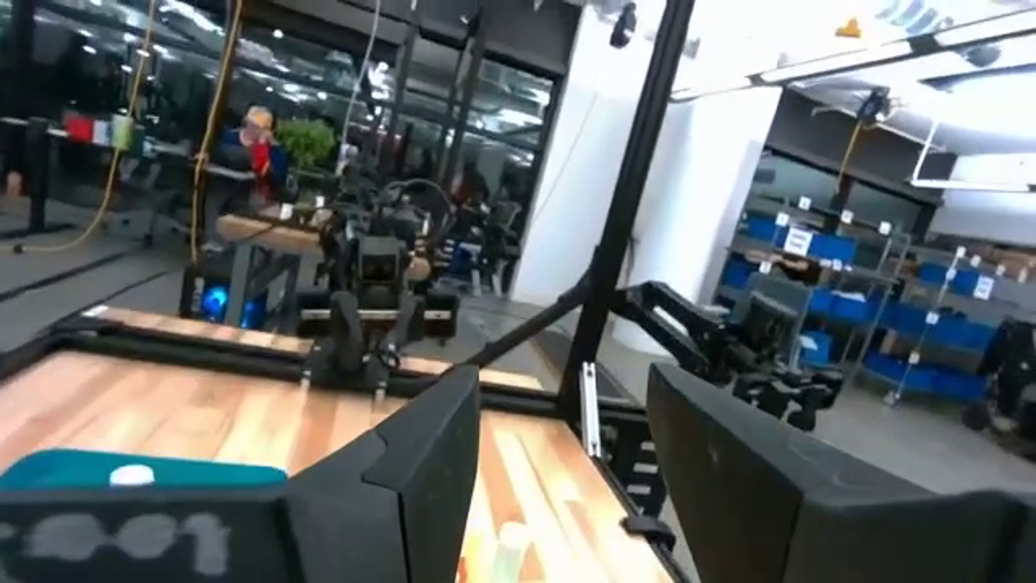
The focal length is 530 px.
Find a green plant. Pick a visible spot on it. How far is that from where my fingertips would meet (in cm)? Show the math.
Where the fingertips would meet: at (570, 388), depth ≈ 11.0 cm
Green plant: at (303, 135), depth ≈ 264.3 cm
Ahead = object depth - fingertip depth = 264.3 - 11.0 = 253.3 cm
Right of the fingertips ≈ -111.7 cm
Down from the fingertips ≈ -83.6 cm
Distance = sqrt(ahead^2 + right^2 + down^2) = sqrt(253.3^2 + (-111.7)^2 + (-83.6)^2) = 289.2 cm
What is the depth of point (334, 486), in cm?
6.0
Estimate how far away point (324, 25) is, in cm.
431.5
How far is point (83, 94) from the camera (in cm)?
419.8
